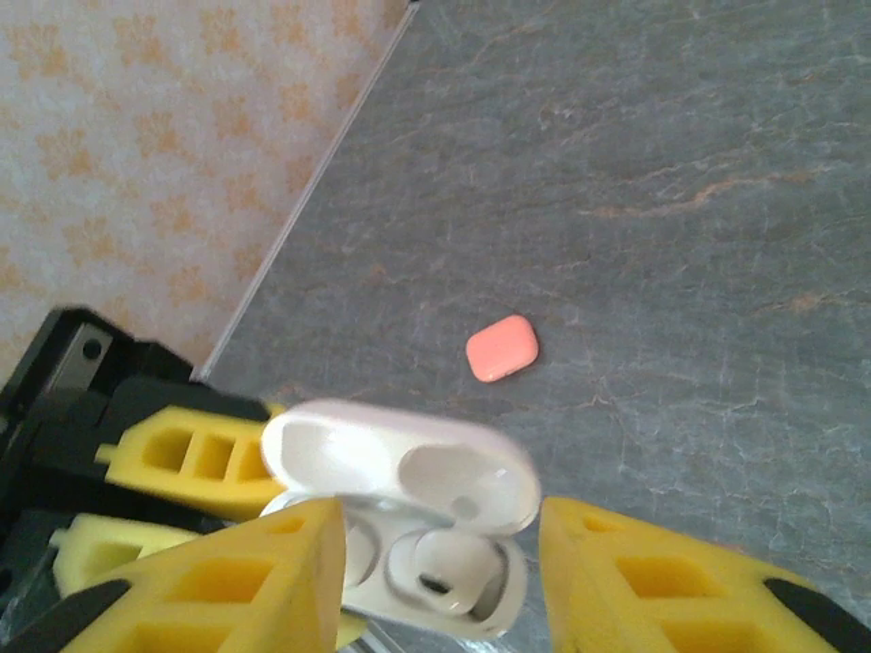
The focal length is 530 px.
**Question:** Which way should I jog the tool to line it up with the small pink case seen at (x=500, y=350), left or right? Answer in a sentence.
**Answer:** It's right for the small pink case seen at (x=500, y=350).

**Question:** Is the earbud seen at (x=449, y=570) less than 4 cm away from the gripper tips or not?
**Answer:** Yes.

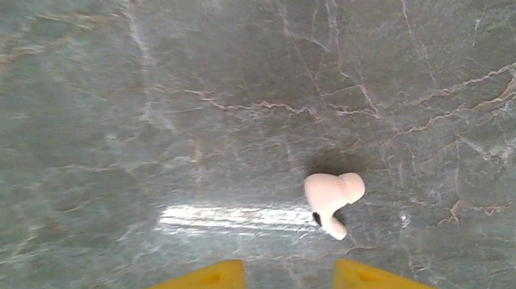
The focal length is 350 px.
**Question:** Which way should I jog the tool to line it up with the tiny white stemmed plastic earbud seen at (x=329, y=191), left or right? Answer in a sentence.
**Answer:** It's right for the tiny white stemmed plastic earbud seen at (x=329, y=191).

